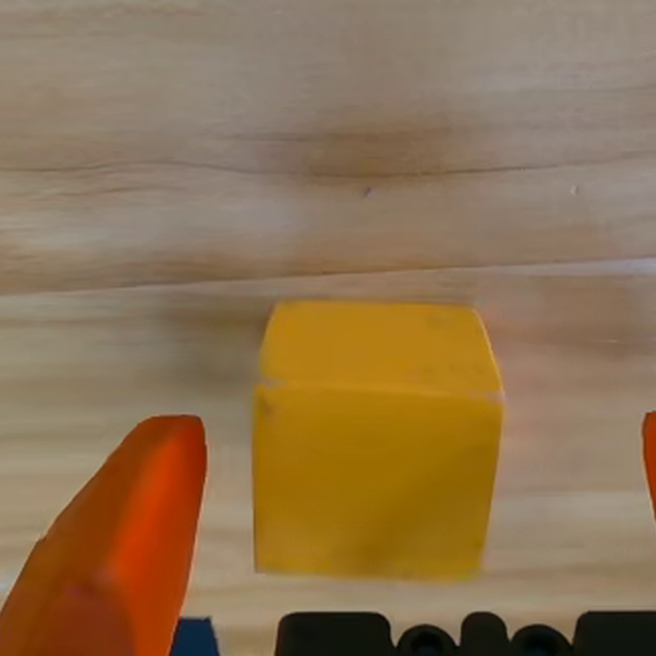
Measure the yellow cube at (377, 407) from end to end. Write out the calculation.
Real span ≈ 5.0 cm
Edge pixels: (371, 576), (382, 305)
Span in pixels = √((382 − 371)² + (576 − 305)²) = 271 px
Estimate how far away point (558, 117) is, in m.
0.14
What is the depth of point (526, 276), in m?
0.16
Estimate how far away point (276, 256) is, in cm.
15.2
